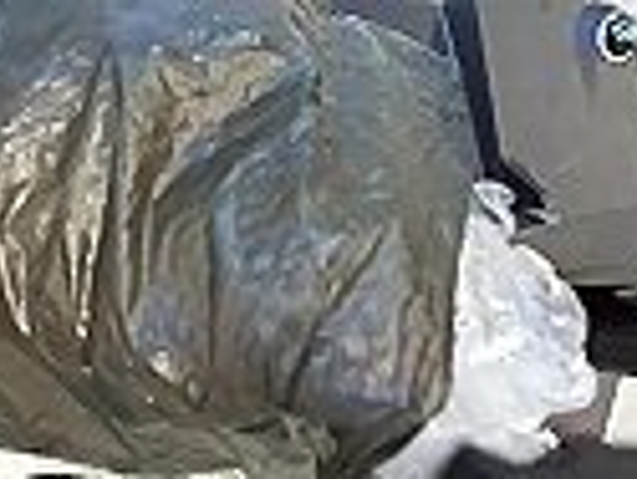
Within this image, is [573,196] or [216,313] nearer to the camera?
[216,313]

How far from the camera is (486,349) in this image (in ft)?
0.516

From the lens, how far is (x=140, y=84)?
138 mm

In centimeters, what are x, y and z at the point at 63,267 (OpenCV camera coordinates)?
(-7.4, 0.8, 13.3)

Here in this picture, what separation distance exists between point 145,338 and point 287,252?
48 mm

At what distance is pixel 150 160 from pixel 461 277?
0.108 m

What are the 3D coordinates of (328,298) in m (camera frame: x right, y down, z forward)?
(0.003, 0.017, 0.134)

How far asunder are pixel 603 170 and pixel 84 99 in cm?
54.1

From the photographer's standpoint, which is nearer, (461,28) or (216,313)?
(216,313)

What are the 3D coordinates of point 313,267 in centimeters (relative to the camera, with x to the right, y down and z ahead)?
(-0.2, 0.8, 13.5)

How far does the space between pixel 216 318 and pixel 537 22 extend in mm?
530

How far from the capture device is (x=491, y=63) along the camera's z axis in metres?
0.489

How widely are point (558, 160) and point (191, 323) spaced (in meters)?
0.485

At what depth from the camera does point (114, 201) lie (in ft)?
0.441

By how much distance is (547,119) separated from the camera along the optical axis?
50.8cm

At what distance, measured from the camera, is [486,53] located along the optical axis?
48.6cm

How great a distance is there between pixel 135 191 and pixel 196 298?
36mm

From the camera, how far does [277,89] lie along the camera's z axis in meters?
0.147

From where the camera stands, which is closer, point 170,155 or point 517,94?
point 170,155

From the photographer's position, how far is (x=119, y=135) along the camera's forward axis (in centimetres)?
13.5

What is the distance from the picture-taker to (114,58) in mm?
138
